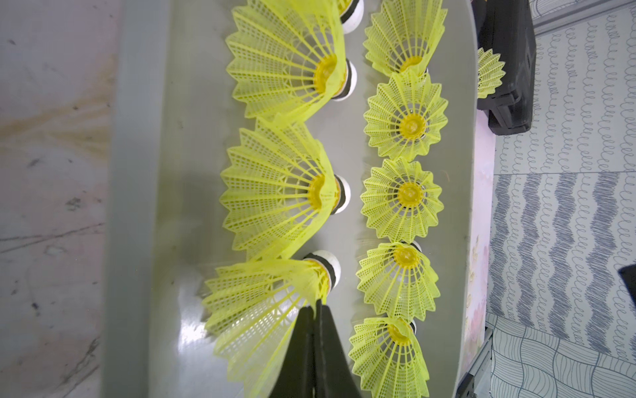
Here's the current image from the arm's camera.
<question>Say the depth of the surface at x=365, y=240. (in m) Tell me briefly.</question>
<answer>Close to 0.201 m.</answer>
<question>Say the depth of the surface at x=371, y=215. (in m) Tell me briefly.</question>
<answer>Close to 0.198 m.</answer>
<question>Say the depth of the surface at x=523, y=296. (in m) Tell me briefly.</question>
<answer>Close to 0.556 m.</answer>
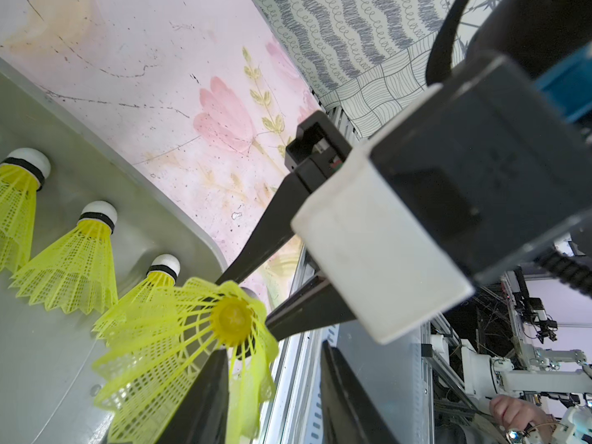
<question>Say the depth of the surface at x=409, y=423. (in m) Tell me briefly.</question>
<answer>Close to 0.636 m.</answer>
<question>Say the depth of the surface at x=477, y=273. (in m) Tell me briefly.</question>
<answer>Close to 0.051 m.</answer>
<question>Say the depth of the surface at x=28, y=397. (in m) Tell me briefly.</question>
<answer>Close to 0.182 m.</answer>
